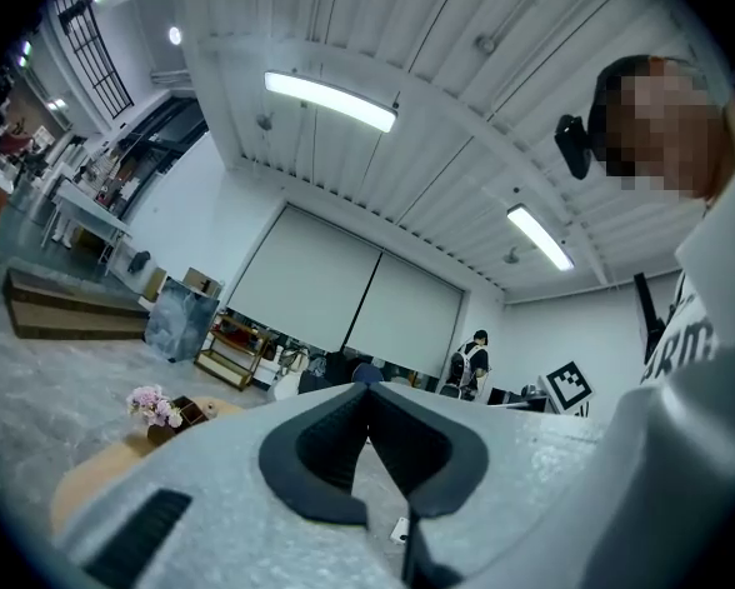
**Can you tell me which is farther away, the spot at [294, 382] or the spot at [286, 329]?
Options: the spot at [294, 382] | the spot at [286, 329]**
the spot at [286, 329]

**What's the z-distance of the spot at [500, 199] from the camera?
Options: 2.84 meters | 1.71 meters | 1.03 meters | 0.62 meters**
1.71 meters

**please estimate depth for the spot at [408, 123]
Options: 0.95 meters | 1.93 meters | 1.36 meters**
1.36 meters

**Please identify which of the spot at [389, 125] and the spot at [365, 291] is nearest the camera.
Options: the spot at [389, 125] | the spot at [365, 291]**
the spot at [389, 125]

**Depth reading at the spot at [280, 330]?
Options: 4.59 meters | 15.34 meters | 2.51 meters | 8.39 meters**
2.51 meters

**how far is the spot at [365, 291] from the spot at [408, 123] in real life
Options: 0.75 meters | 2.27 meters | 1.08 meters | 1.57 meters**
2.27 meters

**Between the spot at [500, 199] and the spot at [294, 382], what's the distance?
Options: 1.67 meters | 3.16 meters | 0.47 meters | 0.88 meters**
3.16 meters

